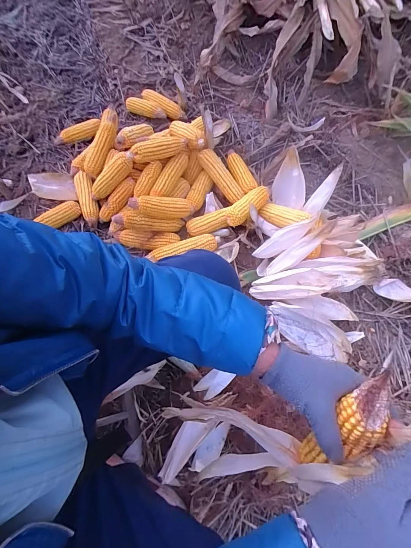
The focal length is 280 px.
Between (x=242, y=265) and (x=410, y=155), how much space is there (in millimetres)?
642

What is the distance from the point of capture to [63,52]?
54.80 inches

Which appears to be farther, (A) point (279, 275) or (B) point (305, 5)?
(B) point (305, 5)

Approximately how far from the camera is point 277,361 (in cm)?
30.2

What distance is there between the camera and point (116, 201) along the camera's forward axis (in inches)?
34.55

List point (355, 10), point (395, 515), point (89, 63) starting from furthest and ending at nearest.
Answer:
1. point (89, 63)
2. point (355, 10)
3. point (395, 515)

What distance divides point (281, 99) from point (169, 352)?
3.661 ft

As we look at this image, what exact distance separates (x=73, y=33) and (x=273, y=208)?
1.53 metres

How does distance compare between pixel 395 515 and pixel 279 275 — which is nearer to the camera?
pixel 395 515

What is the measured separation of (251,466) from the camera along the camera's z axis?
1.235 ft

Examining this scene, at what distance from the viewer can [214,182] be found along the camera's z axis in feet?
3.01

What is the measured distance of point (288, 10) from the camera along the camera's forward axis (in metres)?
1.11

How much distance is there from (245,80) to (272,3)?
0.963 ft

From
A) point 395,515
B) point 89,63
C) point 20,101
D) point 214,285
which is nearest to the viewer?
point 395,515

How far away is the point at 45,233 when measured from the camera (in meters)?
0.26

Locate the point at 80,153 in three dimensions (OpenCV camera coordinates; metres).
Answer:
(-0.445, -0.427, 1.004)

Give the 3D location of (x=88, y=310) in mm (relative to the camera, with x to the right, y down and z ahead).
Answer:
(-114, 36, 277)

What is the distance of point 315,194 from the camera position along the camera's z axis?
2.579 ft

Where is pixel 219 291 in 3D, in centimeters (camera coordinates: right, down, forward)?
(1.6, 2.0, 33.3)

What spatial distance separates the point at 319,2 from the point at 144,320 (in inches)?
51.80

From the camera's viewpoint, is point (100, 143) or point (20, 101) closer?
point (100, 143)

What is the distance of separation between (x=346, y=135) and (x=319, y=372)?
939 mm

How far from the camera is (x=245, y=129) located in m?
1.02
